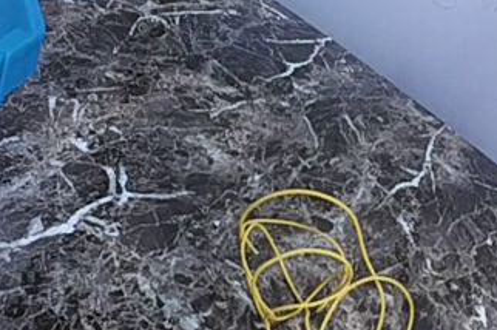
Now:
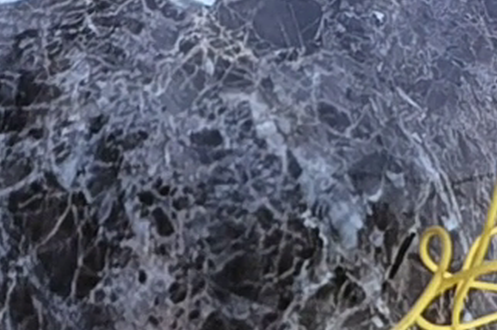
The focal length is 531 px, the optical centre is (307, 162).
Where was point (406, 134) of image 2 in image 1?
[230, 283]
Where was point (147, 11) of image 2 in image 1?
[86, 242]
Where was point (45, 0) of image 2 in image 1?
[41, 242]
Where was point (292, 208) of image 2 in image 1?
[158, 320]
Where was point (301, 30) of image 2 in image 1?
[166, 239]
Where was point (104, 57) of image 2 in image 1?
[69, 264]
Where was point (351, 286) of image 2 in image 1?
out of view
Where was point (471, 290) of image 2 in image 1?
out of view
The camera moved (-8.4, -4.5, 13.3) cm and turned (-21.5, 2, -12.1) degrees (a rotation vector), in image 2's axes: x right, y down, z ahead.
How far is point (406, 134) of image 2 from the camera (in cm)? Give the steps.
In image 1: (230, 283)
Lens distortion: small
Without the rotation = (230, 283) rotated by (21.5, -2, 12.1) degrees = (209, 62)
Disparity in x = 209 - 406 = -197 px
Pixels from centre = 209 - 307 = -98 px
Depth = (focal length · move right - pixels from centre · move ahead) / disparity = (531 · (-8.4) - (-98) · 13.3) / (-197) = (-4460.4 - (-1303.4)) / (-197) = -3157 / (-197) = 16.0 cm
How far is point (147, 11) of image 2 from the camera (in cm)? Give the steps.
In image 1: (86, 242)
Lens distortion: too large to triangulate
Depth by eye ≈ 11.8 cm
